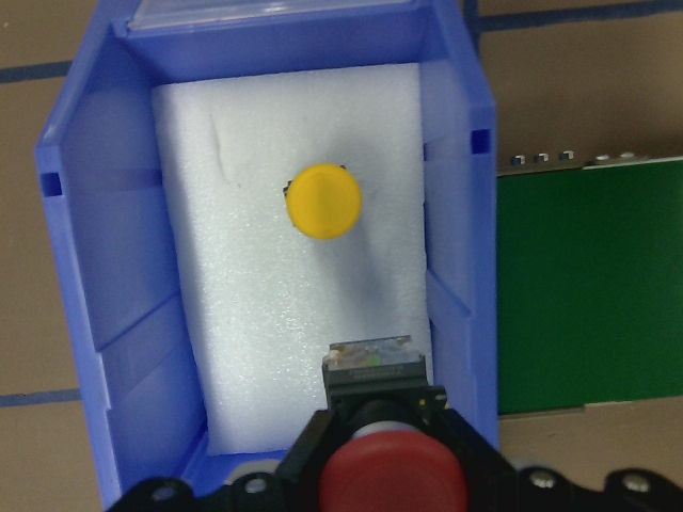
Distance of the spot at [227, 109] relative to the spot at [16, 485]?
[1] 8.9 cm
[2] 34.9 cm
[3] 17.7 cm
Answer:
2
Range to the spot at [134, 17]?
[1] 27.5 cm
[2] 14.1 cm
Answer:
1
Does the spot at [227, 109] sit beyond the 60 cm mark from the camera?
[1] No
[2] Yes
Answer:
1
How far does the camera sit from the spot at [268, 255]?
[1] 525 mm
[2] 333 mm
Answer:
2
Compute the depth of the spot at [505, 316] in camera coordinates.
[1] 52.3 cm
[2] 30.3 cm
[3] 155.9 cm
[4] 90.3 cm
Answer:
2
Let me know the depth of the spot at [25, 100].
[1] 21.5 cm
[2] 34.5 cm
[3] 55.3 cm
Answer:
2
